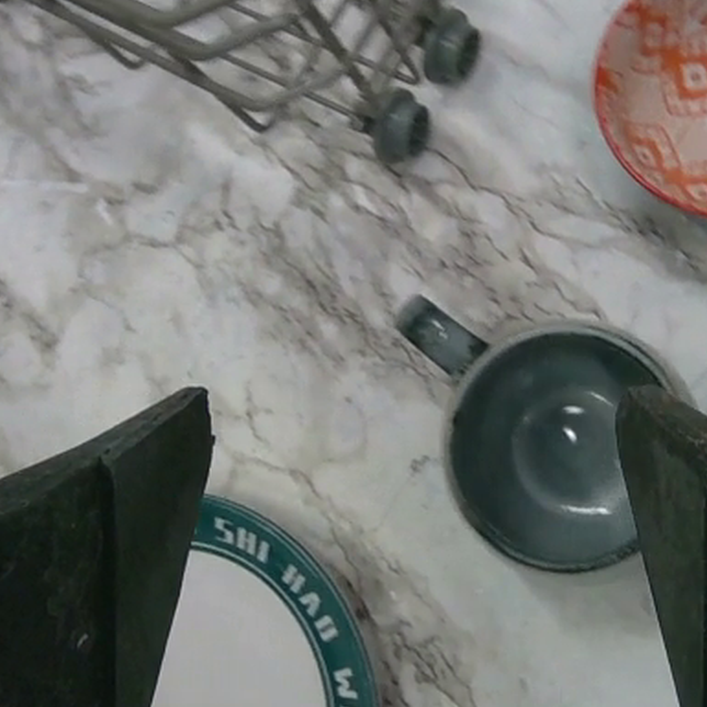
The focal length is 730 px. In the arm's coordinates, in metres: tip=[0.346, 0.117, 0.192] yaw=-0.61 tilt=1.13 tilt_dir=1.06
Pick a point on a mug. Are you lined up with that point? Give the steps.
Mug: pixel (537, 480)
Going straight down, the gripper lands at: (506, 440)
Gap right in the image ~ 0.010 m
Gap up in the image ~ -0.016 m
Image right, in the arm's axes = (cos(yaw), sin(yaw)) = (cos(-0.61), sin(-0.61)) = (0.820, -0.573)
Image up, in the arm's axes = (-sin(yaw), cos(yaw)) = (0.573, 0.820)
Move = gap right * image right + gap up * image up = 0.010 * (0.820, -0.573) + (-0.016) * (0.573, 0.820) = (-0.001, -0.019) m
New position = tip + move = (0.346, 0.117) + (-0.001, -0.019) = (0.345, 0.098) m
Length of the move = sqrt((-0.001)**2 + (-0.019)**2) = 0.019 m
Lined up (within 0.02 m)? 0.019 < 0.02, so yes
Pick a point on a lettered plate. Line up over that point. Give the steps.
Lettered plate: pixel (267, 665)
Going straight down, the gripper lands at: (506, 440)
Gap right in the image ~ -0.110 m
Gap up in the image ~ -0.094 m
Image right, in the arm's axes = (cos(yaw), sin(yaw)) = (cos(-0.61), sin(-0.61)) = (0.820, -0.573)
Image up, in the arm's axes = (-sin(yaw), cos(yaw)) = (0.573, 0.820)
Move = gap right * image right + gap up * image up = -0.110 * (0.820, -0.573) + (-0.094) * (0.573, 0.820) = (-0.144, -0.014) m
New position = tip + move = (0.346, 0.117) + (-0.144, -0.014) = (0.202, 0.103) m
Length of the move = sqrt((-0.144)**2 + (-0.014)**2) = 0.145 m
Lined up to begin with (within 0.02 m)? 0.145 >= 0.02, so no
